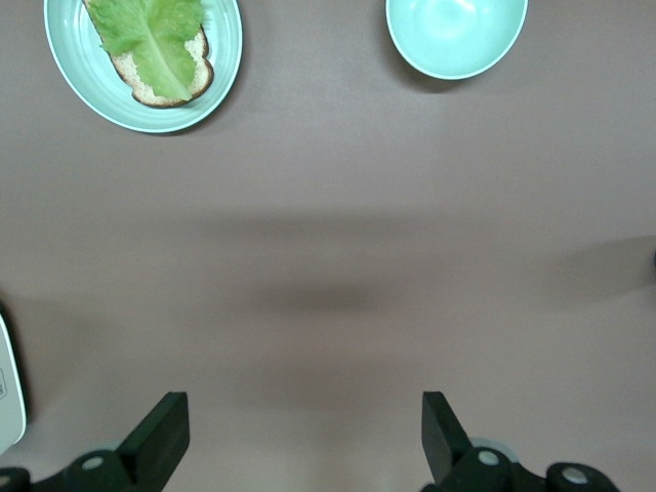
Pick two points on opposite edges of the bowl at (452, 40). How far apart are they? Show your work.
True size ≈ 11.7 cm
Opposite edges: (393, 39), (516, 39)
Size in pixels = 516 - 393 = 123 px
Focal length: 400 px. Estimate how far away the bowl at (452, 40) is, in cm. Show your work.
Distance from the camera = focal length * true size / size in pixels = 400 * 11.7 / 123 = 38.0 cm
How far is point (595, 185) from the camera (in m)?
0.47
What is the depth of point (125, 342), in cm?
52.1
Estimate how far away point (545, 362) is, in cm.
53.6
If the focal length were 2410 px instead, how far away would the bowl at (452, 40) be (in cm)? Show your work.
Distance from the camera = focal length * true size / size in pixels = 2410 * 11.7 / 123 = 229.2 cm
